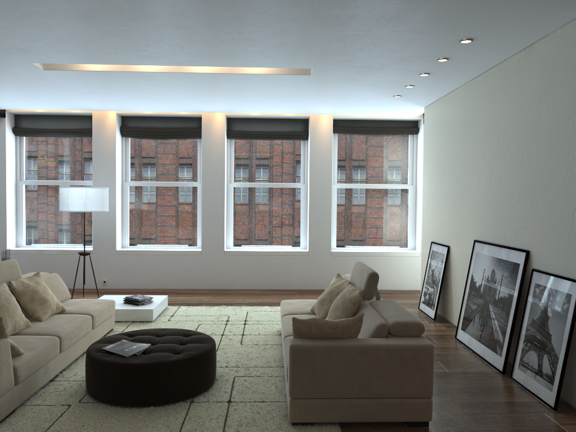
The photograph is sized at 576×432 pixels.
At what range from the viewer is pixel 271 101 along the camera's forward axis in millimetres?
7276

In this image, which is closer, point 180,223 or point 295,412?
point 295,412

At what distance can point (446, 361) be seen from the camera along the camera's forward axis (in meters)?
4.89

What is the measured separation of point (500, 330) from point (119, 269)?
6197 mm

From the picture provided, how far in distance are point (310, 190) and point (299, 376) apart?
214 inches

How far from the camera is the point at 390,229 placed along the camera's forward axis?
901cm

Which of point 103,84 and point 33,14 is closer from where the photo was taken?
point 33,14

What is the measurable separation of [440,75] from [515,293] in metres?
2.58

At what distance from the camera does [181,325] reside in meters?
6.10

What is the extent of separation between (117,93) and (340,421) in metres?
5.30

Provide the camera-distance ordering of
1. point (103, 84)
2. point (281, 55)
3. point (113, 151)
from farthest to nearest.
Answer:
point (113, 151) > point (103, 84) > point (281, 55)

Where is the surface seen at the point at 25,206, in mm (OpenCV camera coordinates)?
(-4611, -163, 8766)

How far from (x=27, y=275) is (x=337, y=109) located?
494 centimetres

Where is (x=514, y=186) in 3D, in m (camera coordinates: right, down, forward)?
(2.18, -0.28, 4.79)

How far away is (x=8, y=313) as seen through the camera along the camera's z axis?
4249mm

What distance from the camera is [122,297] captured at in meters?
6.95

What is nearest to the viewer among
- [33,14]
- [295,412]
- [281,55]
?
[295,412]

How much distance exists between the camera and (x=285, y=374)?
4.13 meters

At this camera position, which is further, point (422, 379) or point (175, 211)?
point (175, 211)

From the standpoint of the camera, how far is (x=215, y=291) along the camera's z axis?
848 cm

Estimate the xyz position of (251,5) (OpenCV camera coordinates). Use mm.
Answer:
(-266, -1544, 3656)

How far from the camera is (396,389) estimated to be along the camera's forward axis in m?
3.43

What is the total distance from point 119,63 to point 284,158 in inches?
160
